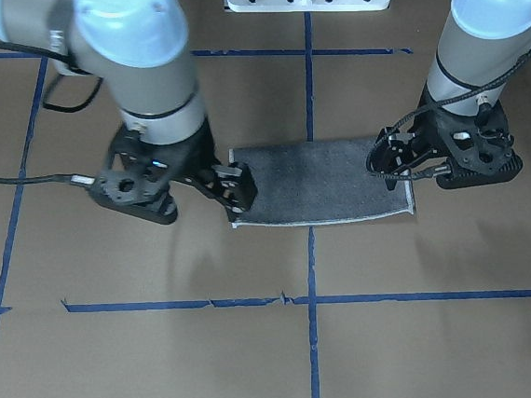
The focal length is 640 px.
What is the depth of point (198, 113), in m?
0.596
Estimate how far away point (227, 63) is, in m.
0.978
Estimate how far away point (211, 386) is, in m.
0.785
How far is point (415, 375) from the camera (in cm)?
79.6
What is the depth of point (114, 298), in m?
0.819
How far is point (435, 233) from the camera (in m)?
0.880
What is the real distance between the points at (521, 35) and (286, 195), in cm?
42.5
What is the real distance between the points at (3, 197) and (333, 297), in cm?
47.3
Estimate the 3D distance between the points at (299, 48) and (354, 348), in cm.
47.9
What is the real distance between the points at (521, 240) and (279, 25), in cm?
50.1
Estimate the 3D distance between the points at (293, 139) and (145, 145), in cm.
32.9
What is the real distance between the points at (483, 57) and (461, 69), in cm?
2.9
